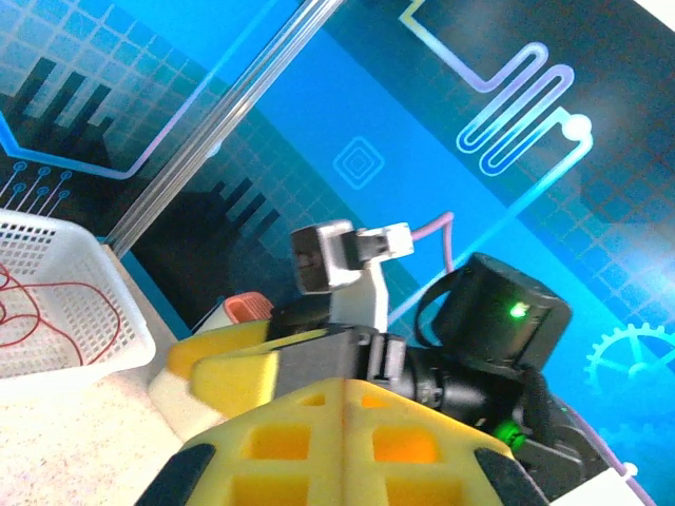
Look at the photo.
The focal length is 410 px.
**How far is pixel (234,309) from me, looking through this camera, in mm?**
Close to 609mm.

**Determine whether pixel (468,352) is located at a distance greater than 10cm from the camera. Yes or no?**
Yes

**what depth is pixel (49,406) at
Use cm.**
Estimated at 51.0cm.

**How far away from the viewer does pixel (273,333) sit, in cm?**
About 26.2cm from the camera.

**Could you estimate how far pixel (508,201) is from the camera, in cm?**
That's 66.0cm.

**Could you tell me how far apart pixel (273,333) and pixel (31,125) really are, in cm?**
The distance is about 53.9cm.

